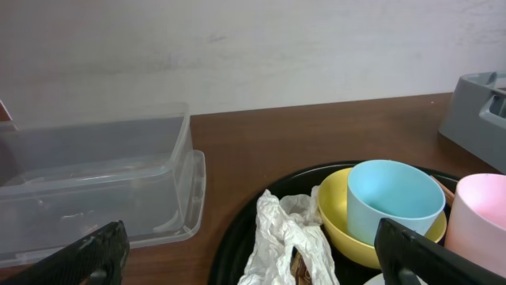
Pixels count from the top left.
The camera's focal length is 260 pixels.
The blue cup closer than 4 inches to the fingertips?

nope

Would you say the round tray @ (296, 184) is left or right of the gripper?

right

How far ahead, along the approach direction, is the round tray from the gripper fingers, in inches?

9.0 inches

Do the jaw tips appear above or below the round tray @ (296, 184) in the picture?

below

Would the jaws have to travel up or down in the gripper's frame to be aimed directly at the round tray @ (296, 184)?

down

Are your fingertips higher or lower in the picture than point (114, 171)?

lower

